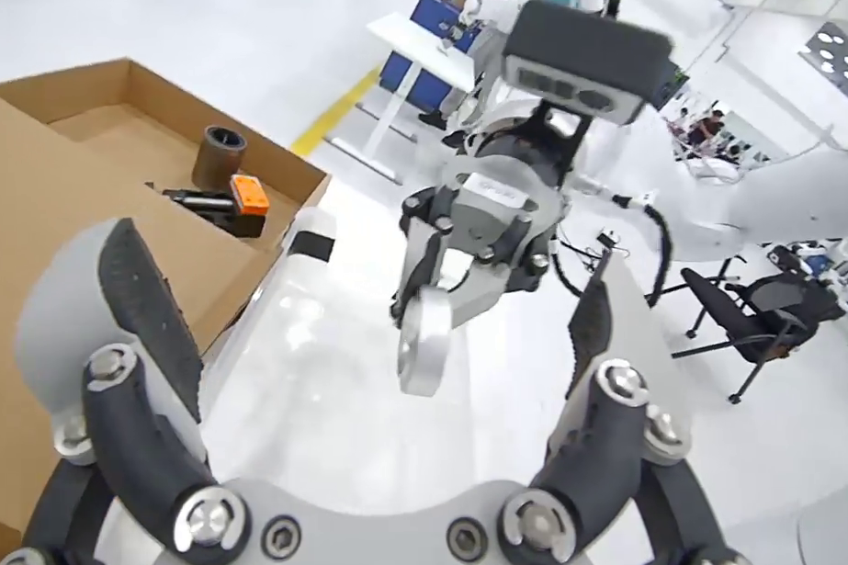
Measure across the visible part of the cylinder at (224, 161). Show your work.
True size ≈ 5.3 cm
Opposite edges: (197, 153), (240, 167)
Apparent size = √((240 − 197)² + (167 − 153)²) = 45 px
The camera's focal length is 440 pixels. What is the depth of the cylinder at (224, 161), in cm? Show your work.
Depth = focal length × true size / apparent size = 440 × 5.3 / 45 = 51.8 cm
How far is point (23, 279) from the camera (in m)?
0.295
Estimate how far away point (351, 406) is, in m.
0.416
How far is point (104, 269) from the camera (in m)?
0.093
